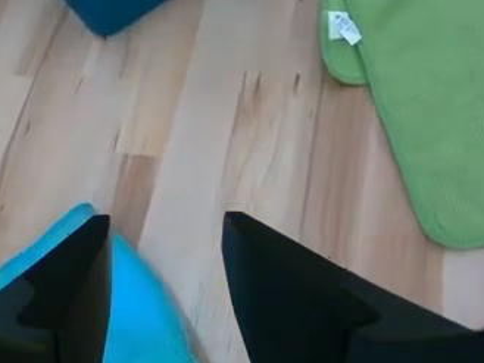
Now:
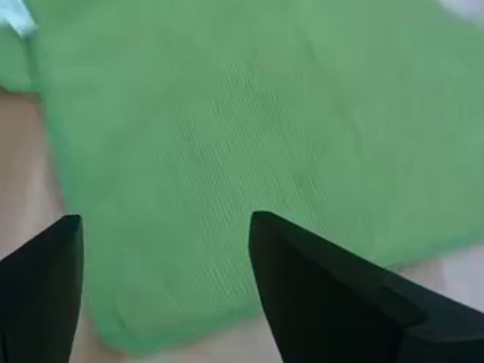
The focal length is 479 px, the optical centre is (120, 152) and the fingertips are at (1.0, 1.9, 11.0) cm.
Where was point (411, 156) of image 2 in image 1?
out of view
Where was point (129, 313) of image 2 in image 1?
[448, 223]
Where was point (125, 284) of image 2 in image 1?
[444, 204]
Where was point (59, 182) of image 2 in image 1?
[389, 142]
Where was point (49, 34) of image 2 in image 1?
[371, 39]
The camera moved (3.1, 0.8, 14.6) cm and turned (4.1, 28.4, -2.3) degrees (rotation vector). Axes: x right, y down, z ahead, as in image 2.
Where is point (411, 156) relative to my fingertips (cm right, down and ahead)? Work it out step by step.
In image 1: out of view, so can't triangulate
Estimated depth: about 22.8 cm
Right of the camera = (x - centre x) * depth / focal length = (411 - 120) * 22.8 / 479 = 13.9 cm
Down from the camera = (y - centre y) * depth / focal length = (156 - 152) * 22.8 / 479 = 0.2 cm
From the fingertips = (right, down, depth) - fingertips = (13.9, 0.2, 22.8) - (1.0, 1.9, 11.0) = (12.9, -1.7, 11.8) cm
Would closing now pinch that exact spot? no
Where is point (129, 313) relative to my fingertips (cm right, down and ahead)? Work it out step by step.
In image 1: (448, 223)
Lens distortion: small
Without the rotation = (448, 223) rotated by (-4.1, -28.4, 2.3) degrees = (169, 251)
Parallax in y = 251 - 313 = -62 px
Pixels from centre = 251 - 152 = 99 px
Depth = (focal length * move down - pixels from centre * move ahead) / parallax = (479 * 0.8 - 99 * 14.6) / (-62) = (383.2 - 1445.4) / (-62) = -1062.2 / (-62) = 17.1 cm
Right of the camera = (x - centre x) * depth / focal length = (129 - 120) * 17.1 / 479 = 0.3 cm
Down from the camera = (y - centre y) * depth / focal length = (313 - 152) * 17.1 / 479 = 5.7 cm
From the fingertips = (right, down, depth) - fingertips = (0.3, 5.7, 17.1) - (1.0, 1.9, 11.0) = (-0.7, 3.8, 6.1) cm
Would closing now pinch that exact spot? no
